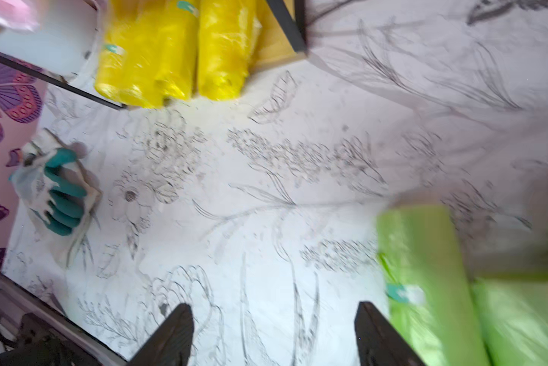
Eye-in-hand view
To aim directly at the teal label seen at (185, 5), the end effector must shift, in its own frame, up.
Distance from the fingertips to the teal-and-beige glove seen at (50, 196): 450 millimetres.
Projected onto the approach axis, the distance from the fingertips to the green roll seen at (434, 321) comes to 42 millimetres.
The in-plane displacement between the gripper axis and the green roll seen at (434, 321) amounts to 100 millimetres to the right and 61 millimetres down.
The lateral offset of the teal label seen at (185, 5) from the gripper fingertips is 107 millimetres to the left.
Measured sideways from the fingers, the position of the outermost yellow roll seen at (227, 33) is 48 millimetres to the left.
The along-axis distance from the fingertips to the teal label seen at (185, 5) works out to 288 millimetres.
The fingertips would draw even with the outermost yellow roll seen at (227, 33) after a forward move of 225 millimetres.
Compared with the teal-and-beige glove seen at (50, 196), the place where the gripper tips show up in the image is lower.
